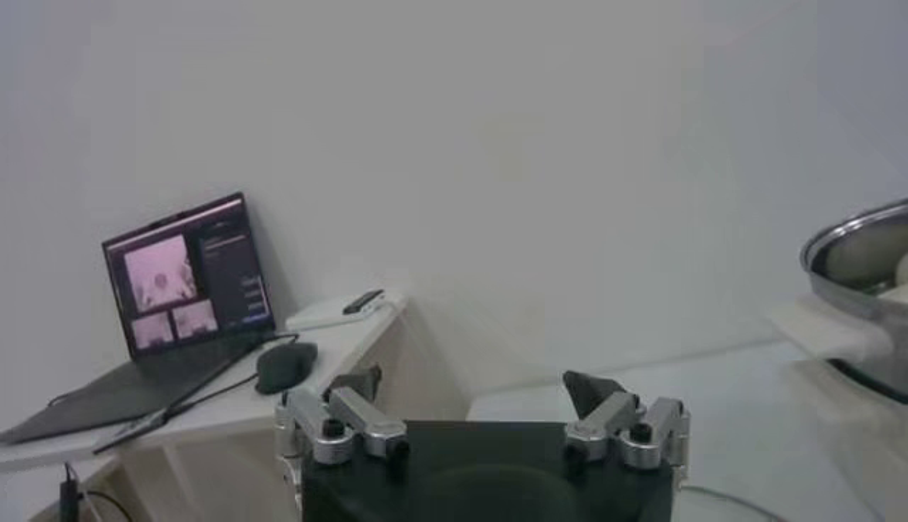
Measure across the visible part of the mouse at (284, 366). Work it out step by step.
True size ≈ 6.8 cm
Edge pixels: (259, 375), (315, 357)
Size in pixels = √((315 - 259)² + (375 - 357)²) = 59 px
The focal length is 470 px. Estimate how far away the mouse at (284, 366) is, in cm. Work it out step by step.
Distance from the camera = focal length · true size / size in pixels = 470 · 6.8 / 59 = 54.2 cm
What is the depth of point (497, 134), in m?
0.705
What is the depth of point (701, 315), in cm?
69.4
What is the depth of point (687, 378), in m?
0.661
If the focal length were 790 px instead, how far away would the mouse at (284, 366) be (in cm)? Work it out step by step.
Distance from the camera = focal length · true size / size in pixels = 790 · 6.8 / 59 = 91.1 cm
